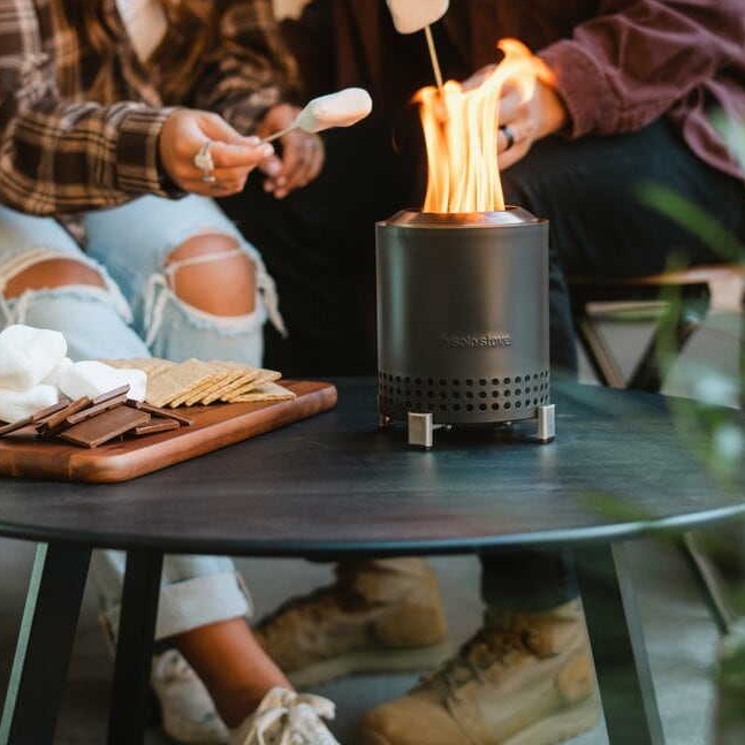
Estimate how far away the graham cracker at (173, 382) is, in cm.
120.0
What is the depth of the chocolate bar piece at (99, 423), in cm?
102.5
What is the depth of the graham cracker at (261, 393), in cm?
119.0
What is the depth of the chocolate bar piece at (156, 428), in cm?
106.2
